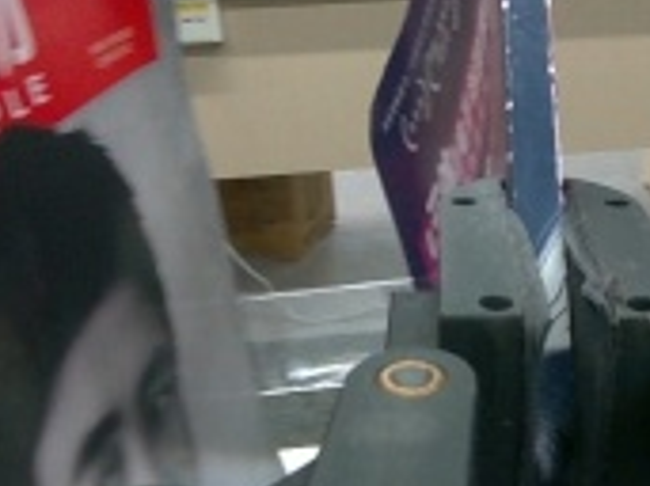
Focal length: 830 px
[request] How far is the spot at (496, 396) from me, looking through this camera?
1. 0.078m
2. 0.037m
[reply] 1
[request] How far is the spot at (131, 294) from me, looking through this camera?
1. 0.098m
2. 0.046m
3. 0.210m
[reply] 3
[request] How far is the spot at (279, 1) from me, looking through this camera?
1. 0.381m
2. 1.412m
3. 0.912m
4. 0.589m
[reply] 2
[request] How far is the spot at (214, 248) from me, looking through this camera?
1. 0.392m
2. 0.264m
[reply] 2
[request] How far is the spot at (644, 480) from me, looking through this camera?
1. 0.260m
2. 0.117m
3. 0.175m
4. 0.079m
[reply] 4
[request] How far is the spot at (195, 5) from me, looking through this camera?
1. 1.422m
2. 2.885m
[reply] 1
